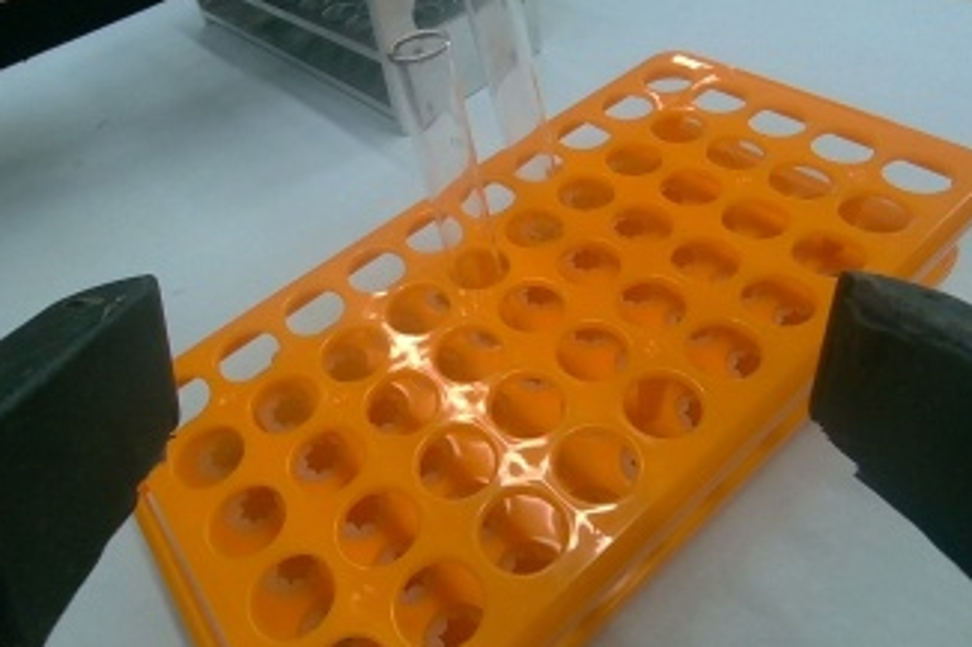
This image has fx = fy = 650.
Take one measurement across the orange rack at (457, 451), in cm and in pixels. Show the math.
Real span ≈ 24.3 cm
Opposite edges: (188, 622), (947, 143)
Span in the image = √((947 - 188)² + (622 - 143)²) = 898 px
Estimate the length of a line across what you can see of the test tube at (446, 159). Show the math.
Real span ≈ 1.4 cm
Opposite edges: (422, 166), (474, 153)
Span in the image = √((474 - 422)² + (166 - 153)²) = 54 px
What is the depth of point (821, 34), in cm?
33.2
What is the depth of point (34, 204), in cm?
34.7
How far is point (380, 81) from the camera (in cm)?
32.5
